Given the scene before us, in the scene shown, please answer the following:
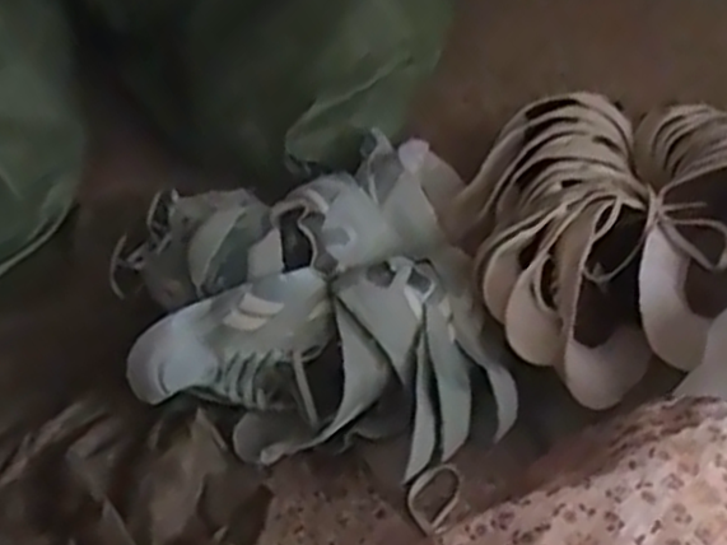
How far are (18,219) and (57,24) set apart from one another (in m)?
0.249

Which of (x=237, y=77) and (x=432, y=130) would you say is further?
(x=432, y=130)

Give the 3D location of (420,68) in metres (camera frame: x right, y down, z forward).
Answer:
(0.075, -0.268, 1.199)

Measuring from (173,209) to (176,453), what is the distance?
0.294m

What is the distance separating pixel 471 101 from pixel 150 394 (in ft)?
2.159

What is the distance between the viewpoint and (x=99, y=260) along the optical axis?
1.143 meters

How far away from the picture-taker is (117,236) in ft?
3.758

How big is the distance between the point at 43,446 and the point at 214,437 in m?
0.182

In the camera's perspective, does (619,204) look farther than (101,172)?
No

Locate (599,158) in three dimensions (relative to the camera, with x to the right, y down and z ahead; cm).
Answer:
(26.8, -13.0, 103.2)

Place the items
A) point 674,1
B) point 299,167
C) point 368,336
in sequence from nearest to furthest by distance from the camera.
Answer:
point 368,336 < point 299,167 < point 674,1

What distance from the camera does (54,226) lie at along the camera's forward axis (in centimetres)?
115.3

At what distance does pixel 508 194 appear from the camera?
1.025m

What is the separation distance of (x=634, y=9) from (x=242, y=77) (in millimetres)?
709

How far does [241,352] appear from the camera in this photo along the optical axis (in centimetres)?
88.8

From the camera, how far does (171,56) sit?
117.3cm

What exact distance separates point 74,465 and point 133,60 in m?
0.537

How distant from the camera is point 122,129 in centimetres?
119.2

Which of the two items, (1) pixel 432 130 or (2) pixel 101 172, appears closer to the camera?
(2) pixel 101 172

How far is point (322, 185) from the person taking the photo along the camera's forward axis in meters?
0.972

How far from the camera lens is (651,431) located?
0.403 meters

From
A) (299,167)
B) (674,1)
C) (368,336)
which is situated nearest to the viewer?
(368,336)

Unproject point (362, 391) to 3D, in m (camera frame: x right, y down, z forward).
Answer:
(-0.001, 0.110, 0.844)
